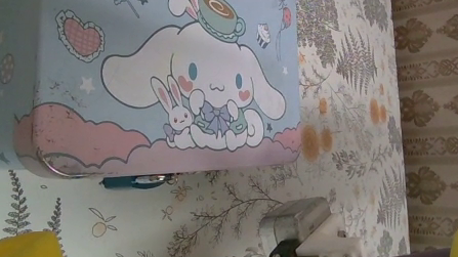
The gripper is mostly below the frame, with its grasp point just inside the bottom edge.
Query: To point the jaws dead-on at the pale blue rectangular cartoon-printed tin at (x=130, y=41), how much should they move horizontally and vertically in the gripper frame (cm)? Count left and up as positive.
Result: (5.0, 2.4)
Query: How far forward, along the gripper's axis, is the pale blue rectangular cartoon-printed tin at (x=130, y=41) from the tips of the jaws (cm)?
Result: 8.4
